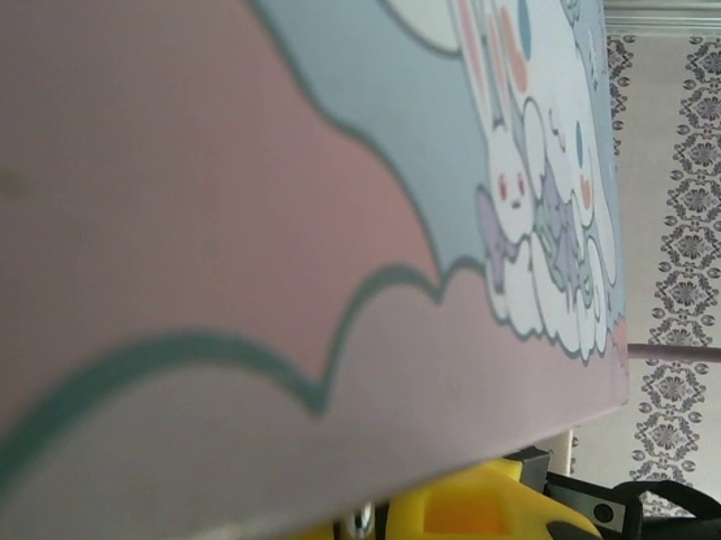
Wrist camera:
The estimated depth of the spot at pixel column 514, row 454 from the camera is 14.0 centimetres.
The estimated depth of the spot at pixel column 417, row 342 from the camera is 6.3 centimetres.
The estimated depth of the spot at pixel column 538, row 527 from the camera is 6.2 centimetres.
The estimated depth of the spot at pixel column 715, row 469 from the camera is 60.3 centimetres.
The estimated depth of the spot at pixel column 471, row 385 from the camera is 7.4 centimetres.
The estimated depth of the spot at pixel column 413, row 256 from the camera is 6.5 centimetres.
